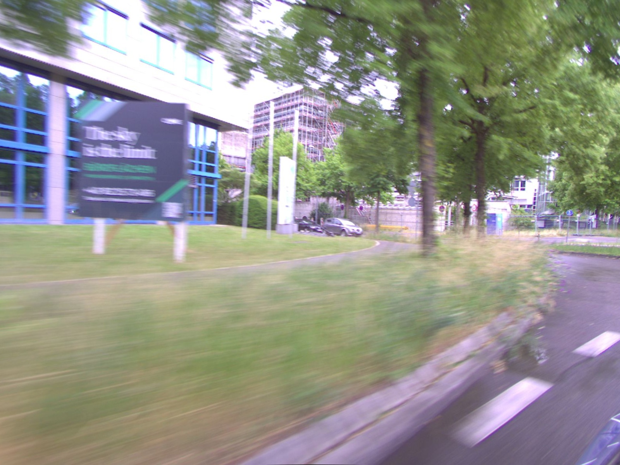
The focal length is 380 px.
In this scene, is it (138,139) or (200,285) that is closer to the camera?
(200,285)

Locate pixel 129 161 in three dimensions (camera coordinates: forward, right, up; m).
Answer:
(10.09, -4.72, 1.80)

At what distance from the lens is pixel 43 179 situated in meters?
17.8

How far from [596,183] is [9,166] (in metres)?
30.3

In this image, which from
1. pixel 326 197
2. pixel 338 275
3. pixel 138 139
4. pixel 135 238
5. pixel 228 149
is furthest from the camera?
pixel 228 149

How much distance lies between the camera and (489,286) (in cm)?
577

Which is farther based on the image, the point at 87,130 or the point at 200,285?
the point at 87,130

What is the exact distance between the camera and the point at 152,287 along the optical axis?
14.9 ft

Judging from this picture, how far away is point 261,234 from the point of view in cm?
2112

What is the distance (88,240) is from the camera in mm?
12264

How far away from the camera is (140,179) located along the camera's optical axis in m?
10.1

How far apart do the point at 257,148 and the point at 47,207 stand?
72.6 feet

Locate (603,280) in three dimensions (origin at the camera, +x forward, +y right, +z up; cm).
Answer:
(1080, 830, -131)

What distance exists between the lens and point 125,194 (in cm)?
1016

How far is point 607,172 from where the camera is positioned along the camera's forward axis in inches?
760

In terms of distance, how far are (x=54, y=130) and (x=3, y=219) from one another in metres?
4.41

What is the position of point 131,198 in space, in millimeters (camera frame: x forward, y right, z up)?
(10130, -4673, 847)

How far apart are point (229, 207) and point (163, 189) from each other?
20.5 metres

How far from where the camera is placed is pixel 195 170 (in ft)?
81.5

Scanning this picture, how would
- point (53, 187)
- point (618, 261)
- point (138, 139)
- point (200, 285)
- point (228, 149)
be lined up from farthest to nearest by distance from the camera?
point (228, 149) > point (53, 187) > point (618, 261) > point (138, 139) > point (200, 285)

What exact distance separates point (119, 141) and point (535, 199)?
70486mm

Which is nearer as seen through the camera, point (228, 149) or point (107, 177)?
point (107, 177)

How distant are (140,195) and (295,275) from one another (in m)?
6.28
